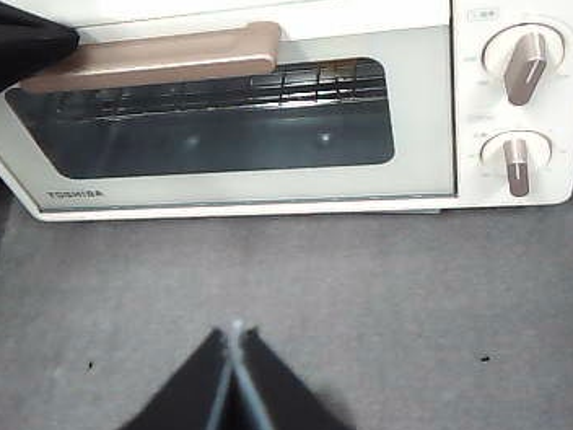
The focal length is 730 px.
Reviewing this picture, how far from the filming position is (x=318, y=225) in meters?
0.511

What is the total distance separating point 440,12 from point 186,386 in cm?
27.9

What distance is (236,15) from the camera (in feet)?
1.150

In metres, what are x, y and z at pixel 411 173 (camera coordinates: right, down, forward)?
(0.075, -0.025, 0.446)

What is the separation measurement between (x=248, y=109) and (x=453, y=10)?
0.142m

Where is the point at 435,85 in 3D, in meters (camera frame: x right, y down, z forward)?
(0.076, -0.067, 0.382)

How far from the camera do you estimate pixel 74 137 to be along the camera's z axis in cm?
46.8

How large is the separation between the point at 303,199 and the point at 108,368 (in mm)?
169

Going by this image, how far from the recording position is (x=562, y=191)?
442mm

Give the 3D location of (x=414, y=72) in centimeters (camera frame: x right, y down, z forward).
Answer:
(6.4, -7.2, 37.5)

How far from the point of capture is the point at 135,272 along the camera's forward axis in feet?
1.687

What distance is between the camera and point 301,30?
357mm

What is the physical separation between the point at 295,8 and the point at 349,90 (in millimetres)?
79

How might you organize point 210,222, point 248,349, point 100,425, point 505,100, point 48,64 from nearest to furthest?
point 248,349
point 48,64
point 505,100
point 100,425
point 210,222

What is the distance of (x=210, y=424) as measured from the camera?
3.70 inches

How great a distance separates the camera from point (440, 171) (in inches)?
17.37

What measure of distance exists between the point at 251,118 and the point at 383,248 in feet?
0.417

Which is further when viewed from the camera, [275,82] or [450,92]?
[275,82]

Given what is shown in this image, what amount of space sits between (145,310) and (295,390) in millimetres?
404

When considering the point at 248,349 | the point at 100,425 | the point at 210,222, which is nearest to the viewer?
the point at 248,349

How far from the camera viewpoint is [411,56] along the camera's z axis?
1.200 feet

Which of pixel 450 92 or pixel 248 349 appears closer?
pixel 248 349
